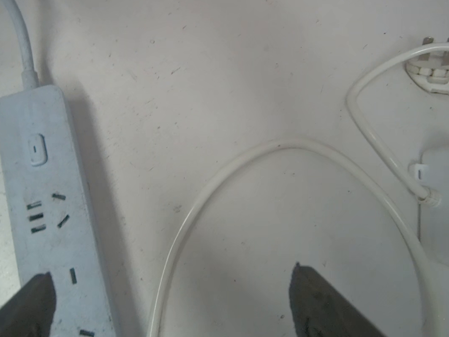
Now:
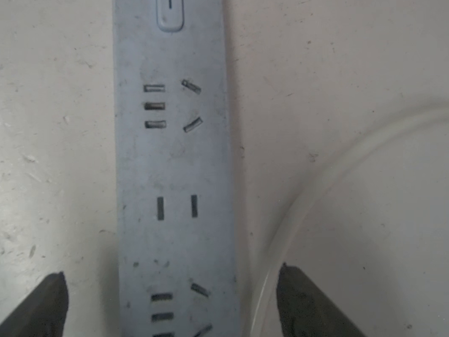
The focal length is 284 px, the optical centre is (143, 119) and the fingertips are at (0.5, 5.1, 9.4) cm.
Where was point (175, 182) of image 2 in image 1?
[57, 263]
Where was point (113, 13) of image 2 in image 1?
[1, 165]
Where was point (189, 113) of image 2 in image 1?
[60, 214]
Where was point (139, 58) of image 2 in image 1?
[21, 189]
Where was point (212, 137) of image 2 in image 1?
[78, 225]
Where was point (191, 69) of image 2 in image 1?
[56, 185]
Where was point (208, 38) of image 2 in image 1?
[65, 161]
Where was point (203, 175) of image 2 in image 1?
[76, 252]
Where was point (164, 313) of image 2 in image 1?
out of view
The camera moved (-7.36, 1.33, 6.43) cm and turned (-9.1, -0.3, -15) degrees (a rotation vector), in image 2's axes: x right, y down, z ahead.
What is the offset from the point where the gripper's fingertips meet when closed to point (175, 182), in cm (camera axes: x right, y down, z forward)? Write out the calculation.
Match in image 1: (57, 263)
Lens distortion: small
Without the rotation = (57, 263) rotated by (9.1, 0.3, 15) degrees = (37, 186)
Parallax in x = 37 - 175 = -138 px
Pixels from centre = 37 - 143 = -106 px
Depth = (focal length * move right - pixels from centre * move ahead) / parallax = (284 * (-7.36) - (-106) * 6.43) / (-138) = (-2090.24 - (-681.58)) / (-138) = -1408.66 / (-138) = 10.2 cm
Right of the camera: about 1.2 cm
Down from the camera: about 2.1 cm
From the fingertips = (right, down, depth) - fingertips = (1.2, 2.1, 10.2) - (0.5, 5.1, 9.4) = (0.7, -3.0, 0.8) cm
Between the fingers? no
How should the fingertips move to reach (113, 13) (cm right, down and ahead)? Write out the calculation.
Match in image 1: (1, 165)
Lens distortion: small
Without the rotation = (1, 165) rotated by (9.1, 0.3, 15) degrees = (2, 82)
Parallax in x = 2 - 113 = -111 px
Pixels from centre = 2 - 143 = -141 px
Depth = (focal length * move right - pixels from centre * move ahead) / parallax = (284 * (-7.36) - (-141) * 6.43) / (-111) = (-2090.24 - (-906.63)) / (-111) = -1183.61 / (-111) = 10.7 cm
Right of the camera: about -1.1 cm
Down from the camera: about -3.7 cm
From the fingertips = (right, down, depth) - fingertips = (-1.1, -3.7, 10.7) - (0.5, 5.1, 9.4) = (-1.6, -8.8, 1.3) cm
Between the fingers? no
